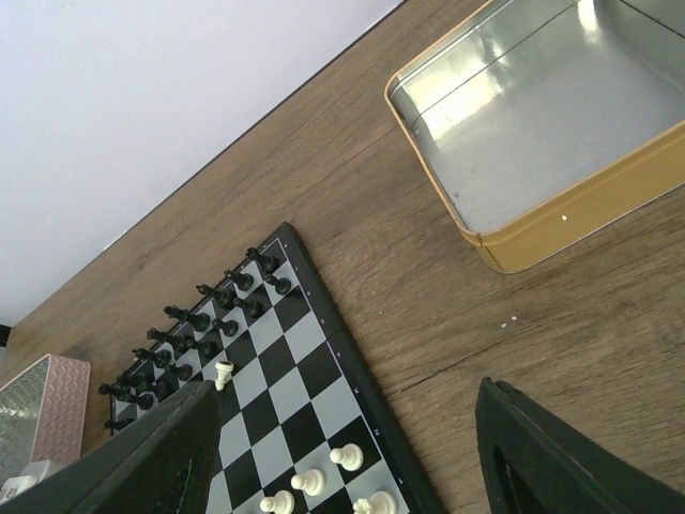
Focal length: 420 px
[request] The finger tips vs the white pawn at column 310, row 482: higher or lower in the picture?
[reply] Higher
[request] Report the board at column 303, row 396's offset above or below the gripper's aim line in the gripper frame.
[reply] Down 0.156 m
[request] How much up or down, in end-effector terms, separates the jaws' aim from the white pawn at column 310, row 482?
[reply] Down 0.176 m
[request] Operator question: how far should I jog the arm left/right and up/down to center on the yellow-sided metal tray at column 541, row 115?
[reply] Right 0.149 m and up 0.035 m
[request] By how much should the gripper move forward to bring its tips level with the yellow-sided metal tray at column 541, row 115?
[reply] 0.266 m
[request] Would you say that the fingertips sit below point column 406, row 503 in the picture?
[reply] Nope
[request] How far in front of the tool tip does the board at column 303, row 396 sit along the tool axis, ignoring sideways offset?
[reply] 0.167 m
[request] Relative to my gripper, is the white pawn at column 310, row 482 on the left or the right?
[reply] Left
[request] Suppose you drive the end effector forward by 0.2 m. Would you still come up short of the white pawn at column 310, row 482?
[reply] Nope
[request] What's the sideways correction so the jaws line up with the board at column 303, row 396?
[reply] Left 0.032 m
